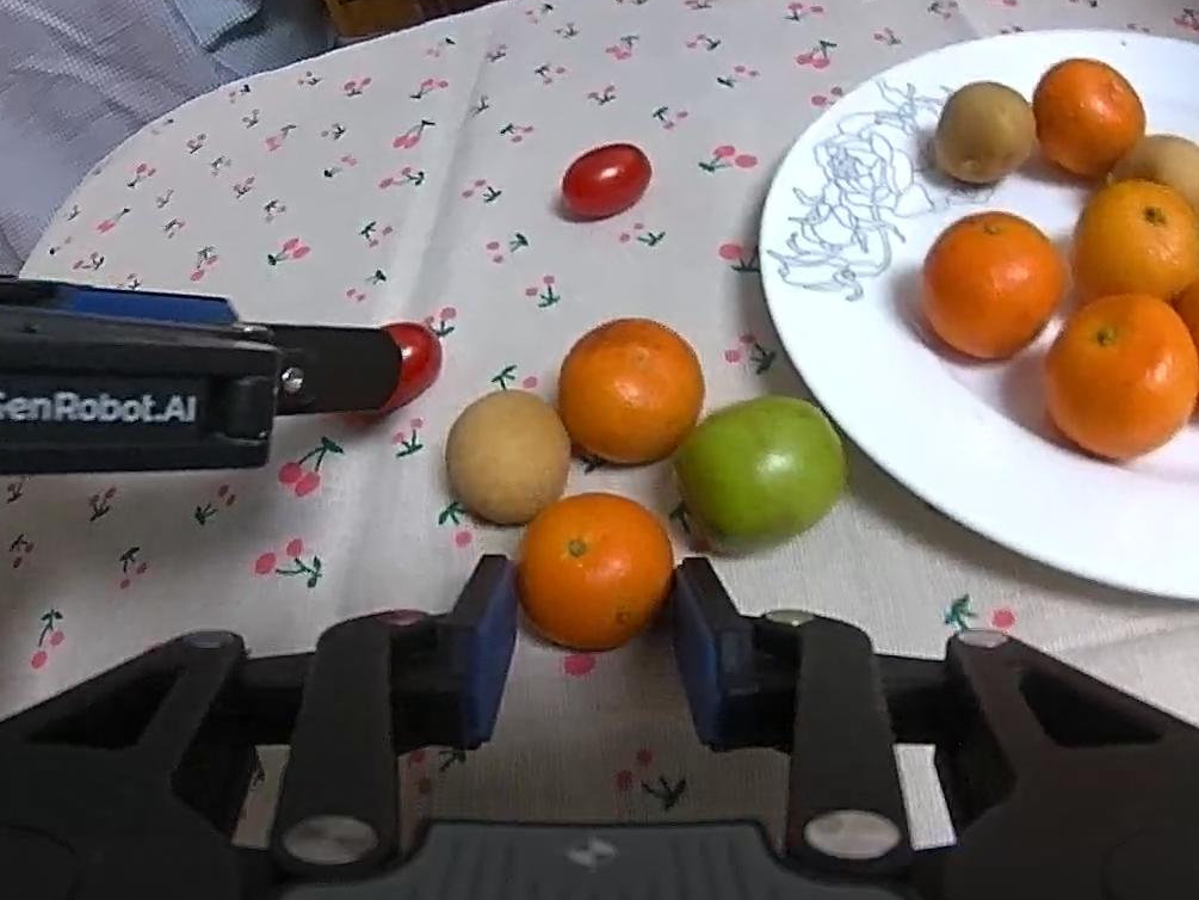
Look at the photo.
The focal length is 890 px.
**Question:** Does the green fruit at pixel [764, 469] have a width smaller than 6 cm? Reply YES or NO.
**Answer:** YES

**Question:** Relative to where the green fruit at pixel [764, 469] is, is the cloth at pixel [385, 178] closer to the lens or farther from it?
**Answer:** Farther

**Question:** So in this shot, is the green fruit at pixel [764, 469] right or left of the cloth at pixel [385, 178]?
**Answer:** Right

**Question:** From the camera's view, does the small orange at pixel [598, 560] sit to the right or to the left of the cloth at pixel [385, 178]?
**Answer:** Right

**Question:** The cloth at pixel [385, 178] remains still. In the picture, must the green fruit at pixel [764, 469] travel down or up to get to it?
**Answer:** Up

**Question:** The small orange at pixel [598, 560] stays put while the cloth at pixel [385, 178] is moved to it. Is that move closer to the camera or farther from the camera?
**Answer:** Closer

